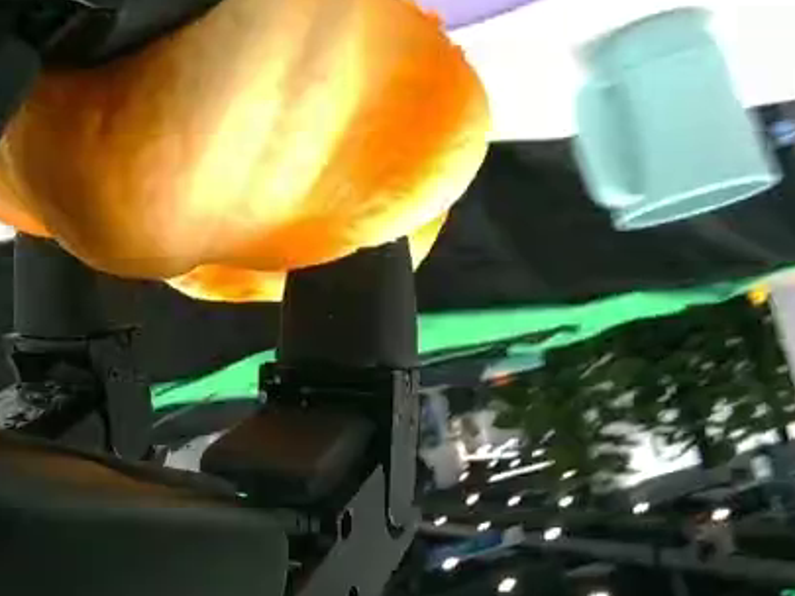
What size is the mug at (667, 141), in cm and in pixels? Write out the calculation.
Actual size ≈ 11.2 cm
Edge pixels: (618, 27), (700, 214)
Apparent size = √((700 − 618)² + (214 − 27)²) = 204 px
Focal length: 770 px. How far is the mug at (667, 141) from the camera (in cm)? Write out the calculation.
Depth = focal length × actual size ÷ apparent size = 770 × 11.2 ÷ 204 = 42.3 cm
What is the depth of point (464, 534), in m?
5.287
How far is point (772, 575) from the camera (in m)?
4.385
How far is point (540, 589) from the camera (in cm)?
499.3
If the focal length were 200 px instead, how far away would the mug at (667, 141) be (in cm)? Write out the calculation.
Depth = focal length × actual size ÷ apparent size = 200 × 11.2 ÷ 204 = 11.0 cm
